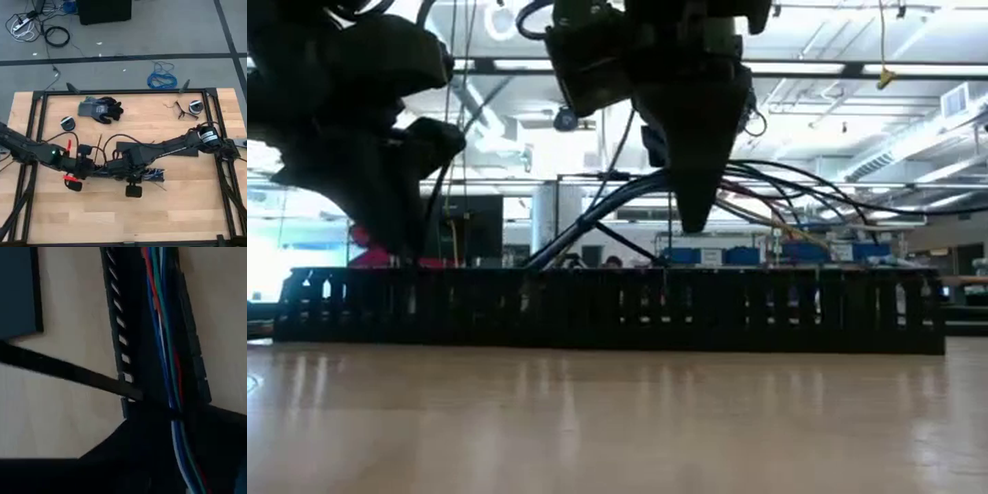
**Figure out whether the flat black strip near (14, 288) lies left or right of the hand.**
left

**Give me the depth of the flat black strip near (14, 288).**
roughly 212 mm

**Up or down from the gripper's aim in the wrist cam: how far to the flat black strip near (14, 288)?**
up by 59 mm

